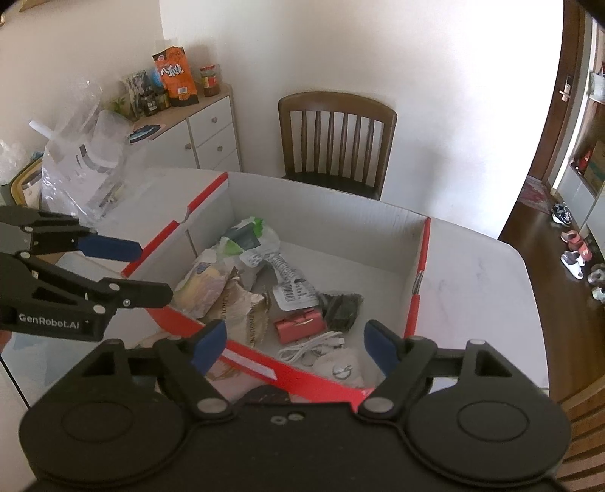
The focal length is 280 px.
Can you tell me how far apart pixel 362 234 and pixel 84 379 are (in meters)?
0.34

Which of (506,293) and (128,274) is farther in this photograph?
(506,293)

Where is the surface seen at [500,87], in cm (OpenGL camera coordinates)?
(73.1, 61.1, -66.3)

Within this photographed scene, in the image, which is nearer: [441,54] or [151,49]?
[441,54]

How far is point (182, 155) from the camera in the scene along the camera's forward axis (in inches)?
36.08

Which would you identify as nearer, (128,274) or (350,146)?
(128,274)

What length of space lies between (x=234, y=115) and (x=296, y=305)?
1133mm

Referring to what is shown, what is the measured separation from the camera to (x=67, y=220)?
6.73 inches

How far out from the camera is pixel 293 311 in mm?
329

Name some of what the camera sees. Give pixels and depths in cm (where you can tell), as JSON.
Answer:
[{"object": "white cable", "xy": [310, 346]}, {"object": "low cabinet", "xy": [197, 133], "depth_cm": 95.3}, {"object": "clear plastic bag", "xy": [83, 163]}]

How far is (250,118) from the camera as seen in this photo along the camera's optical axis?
3.774 ft

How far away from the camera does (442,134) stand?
0.91 m

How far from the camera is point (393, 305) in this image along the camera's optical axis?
349 millimetres

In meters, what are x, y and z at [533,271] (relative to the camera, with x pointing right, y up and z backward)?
(1.547, -0.083, -1.350)

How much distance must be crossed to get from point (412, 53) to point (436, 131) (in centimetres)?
31.5

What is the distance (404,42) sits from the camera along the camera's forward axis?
707 millimetres

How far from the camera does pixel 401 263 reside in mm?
363

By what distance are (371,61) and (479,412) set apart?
3.573ft
